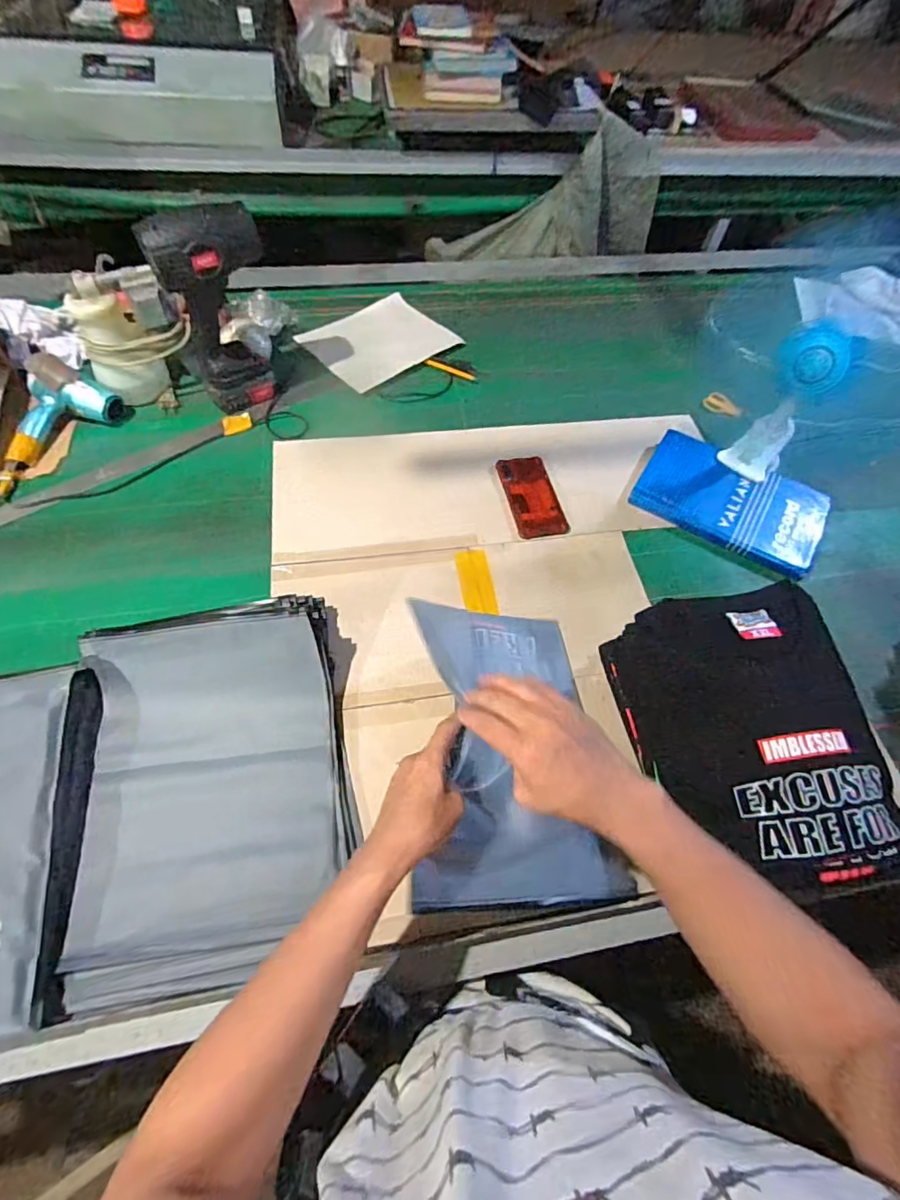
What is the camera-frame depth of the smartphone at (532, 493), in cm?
84.1
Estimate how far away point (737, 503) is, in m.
0.826
